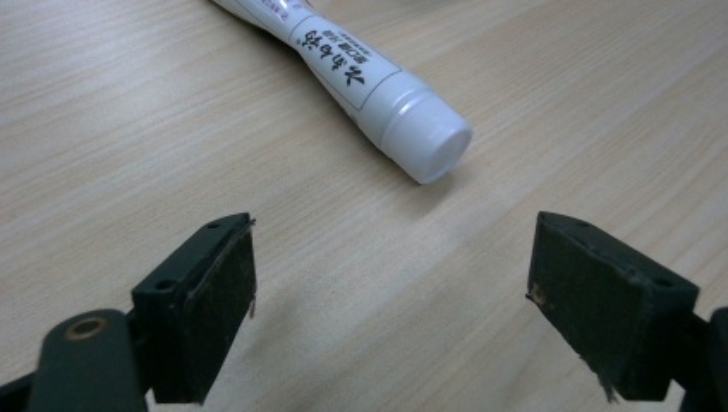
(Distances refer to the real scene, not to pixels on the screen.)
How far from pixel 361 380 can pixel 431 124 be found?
83mm

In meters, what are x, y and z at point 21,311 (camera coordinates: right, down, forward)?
(-0.104, 0.032, 0.113)

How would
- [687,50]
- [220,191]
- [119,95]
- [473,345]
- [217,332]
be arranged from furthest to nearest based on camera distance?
[687,50] → [119,95] → [220,191] → [473,345] → [217,332]

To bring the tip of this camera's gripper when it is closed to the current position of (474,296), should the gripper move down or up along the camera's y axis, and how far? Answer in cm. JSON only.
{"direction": "down", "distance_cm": 2.2}

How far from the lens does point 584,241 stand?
2.96 inches

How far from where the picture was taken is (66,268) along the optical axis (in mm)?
120

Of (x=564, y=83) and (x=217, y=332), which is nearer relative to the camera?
(x=217, y=332)

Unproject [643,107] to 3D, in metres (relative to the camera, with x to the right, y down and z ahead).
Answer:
(0.130, -0.046, 0.172)

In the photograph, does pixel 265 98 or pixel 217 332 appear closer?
pixel 217 332

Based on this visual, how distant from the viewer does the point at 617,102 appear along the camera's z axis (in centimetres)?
17.3

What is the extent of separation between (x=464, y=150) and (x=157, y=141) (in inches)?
4.76

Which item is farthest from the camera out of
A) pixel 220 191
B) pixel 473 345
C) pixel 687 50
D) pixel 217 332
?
pixel 687 50

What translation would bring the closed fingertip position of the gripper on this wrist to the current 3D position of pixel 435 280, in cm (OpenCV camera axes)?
(1.4, 1.7, 1.1)

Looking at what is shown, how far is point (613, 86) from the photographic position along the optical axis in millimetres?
179

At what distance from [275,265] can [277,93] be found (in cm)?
8.2

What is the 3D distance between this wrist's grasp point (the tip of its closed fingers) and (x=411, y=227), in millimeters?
22

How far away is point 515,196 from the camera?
14.3 centimetres

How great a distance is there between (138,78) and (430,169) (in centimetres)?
13.8

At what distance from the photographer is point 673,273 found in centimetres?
6.2

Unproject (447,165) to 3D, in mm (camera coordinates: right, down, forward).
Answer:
(31, -15, 137)

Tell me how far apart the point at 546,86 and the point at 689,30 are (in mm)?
106

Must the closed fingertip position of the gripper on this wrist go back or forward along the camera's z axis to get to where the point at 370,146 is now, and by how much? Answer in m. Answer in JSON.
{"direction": "forward", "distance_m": 0.039}

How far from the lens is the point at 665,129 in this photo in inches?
6.52

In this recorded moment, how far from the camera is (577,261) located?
7.6 centimetres

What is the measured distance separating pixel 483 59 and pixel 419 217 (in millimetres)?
99

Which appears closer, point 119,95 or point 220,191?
point 220,191

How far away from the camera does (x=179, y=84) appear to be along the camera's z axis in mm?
166
